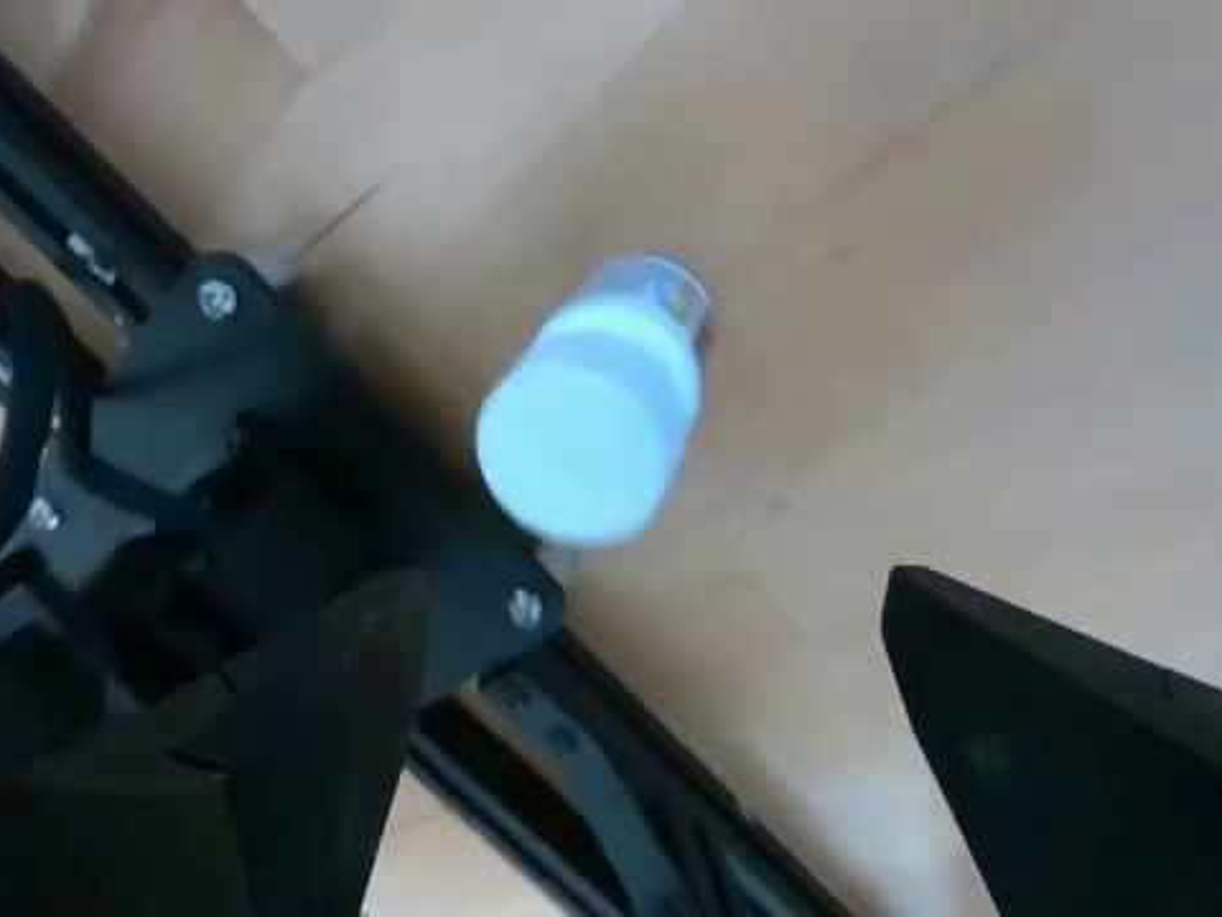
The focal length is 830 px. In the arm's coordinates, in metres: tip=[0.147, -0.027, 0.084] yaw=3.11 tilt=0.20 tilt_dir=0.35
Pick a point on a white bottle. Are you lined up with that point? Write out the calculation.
White bottle: at (589, 419)
Spot straight below the gripper: (666, 501)
Offset right in the picture ≈ -0.013 m
Offset up in the picture ≈ 0.014 m
Picture right, in the arm's axes = (cos(yaw), sin(yaw)) = (cos(3.11), sin(3.11)) = (-1.000, 0.032)
Picture up, in the arm's axes = (-sin(yaw), cos(yaw)) = (-0.032, -1.000)
Move = offset right × picture right + offset up × picture up = -0.013 × (-1.000, 0.032) + 0.014 × (-0.032, -1.000) = (0.013, -0.014) m
Goal = tip + move = (0.147, -0.027) + (0.013, -0.014) = (0.160, -0.041) m
Distance to move = √(0.013² + (-0.014)²) = 0.019 m
Lined up (within 0.02 m)? 0.019 < 0.02, so yes
